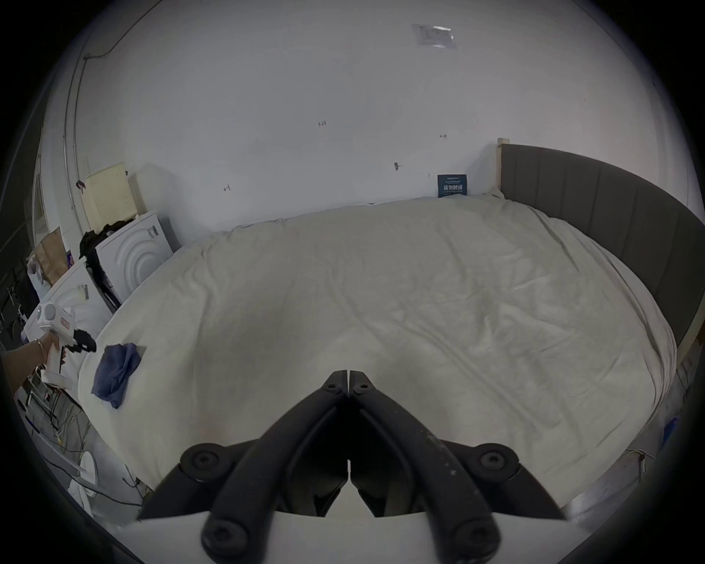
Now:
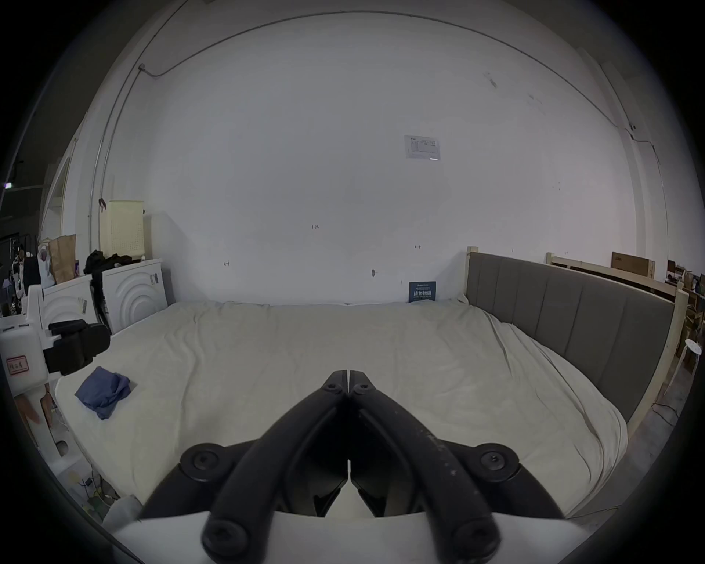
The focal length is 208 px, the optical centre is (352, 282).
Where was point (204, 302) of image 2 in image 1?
[210, 235]
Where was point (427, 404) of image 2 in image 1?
[507, 298]
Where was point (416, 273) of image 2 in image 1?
[443, 166]
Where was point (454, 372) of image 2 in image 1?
[520, 262]
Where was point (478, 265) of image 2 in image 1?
[513, 157]
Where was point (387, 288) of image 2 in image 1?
[414, 182]
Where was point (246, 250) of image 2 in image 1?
[246, 166]
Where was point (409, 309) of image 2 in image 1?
[444, 203]
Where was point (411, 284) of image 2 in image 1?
[440, 177]
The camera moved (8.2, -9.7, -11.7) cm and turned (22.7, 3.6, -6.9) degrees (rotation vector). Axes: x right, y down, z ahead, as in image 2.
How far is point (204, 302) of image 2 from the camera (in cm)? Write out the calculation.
In image 1: (210, 235)
Lens distortion: too large to triangulate
Depth by eye: about 116.5 cm
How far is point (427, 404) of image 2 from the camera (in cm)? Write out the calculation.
In image 1: (507, 298)
Lens distortion: too large to triangulate
Depth by eye: about 41.0 cm
